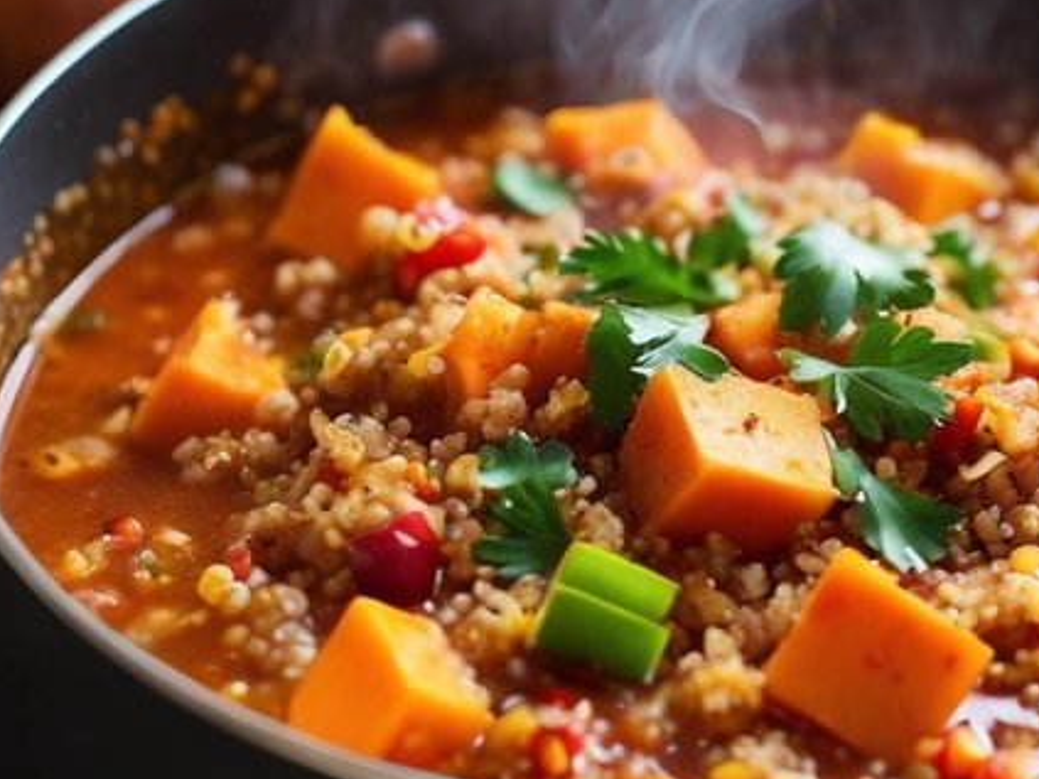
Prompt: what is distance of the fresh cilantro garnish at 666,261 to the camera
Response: Approximately 64.8 cm

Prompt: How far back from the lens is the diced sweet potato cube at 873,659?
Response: Approximately 60.9 cm

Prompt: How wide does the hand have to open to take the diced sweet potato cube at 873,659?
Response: Approximately 2.1 cm

